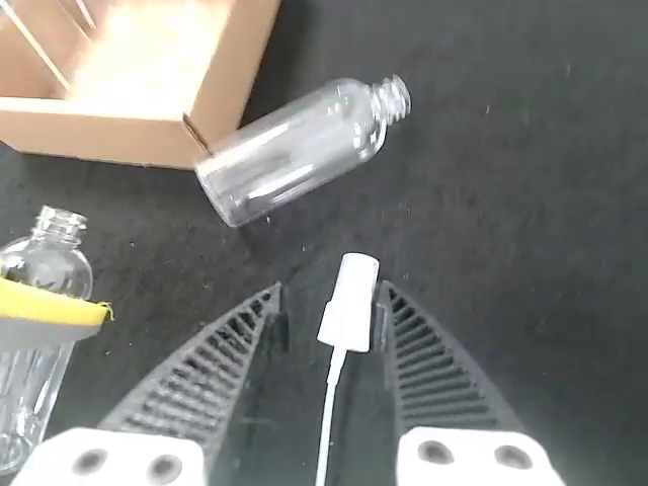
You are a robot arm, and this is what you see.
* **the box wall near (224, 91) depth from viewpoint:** 256 millimetres.
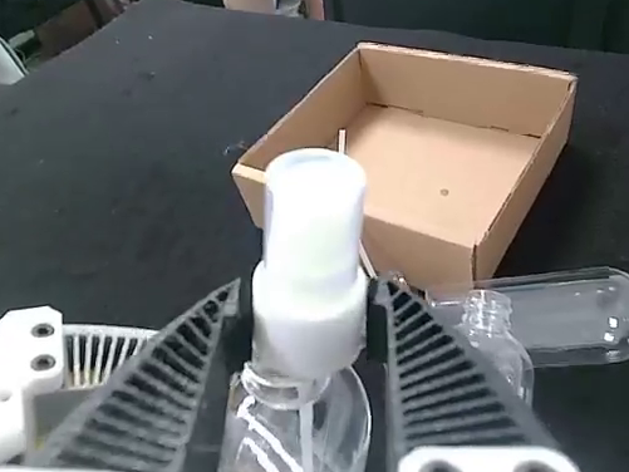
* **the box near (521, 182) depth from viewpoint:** 289 millimetres.
